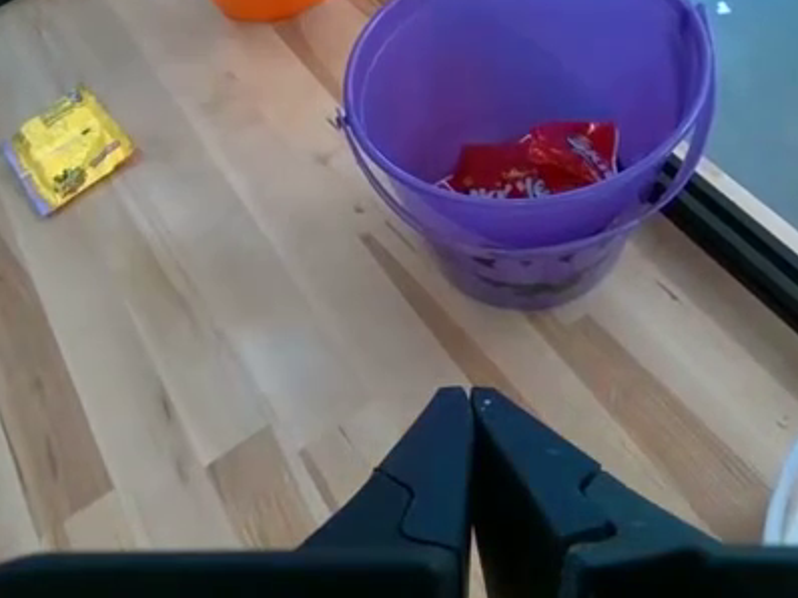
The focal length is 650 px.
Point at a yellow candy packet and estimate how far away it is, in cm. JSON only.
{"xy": [69, 145], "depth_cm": 43.9}
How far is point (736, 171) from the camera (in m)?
1.348
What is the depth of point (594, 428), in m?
0.306
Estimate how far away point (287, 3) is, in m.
0.470
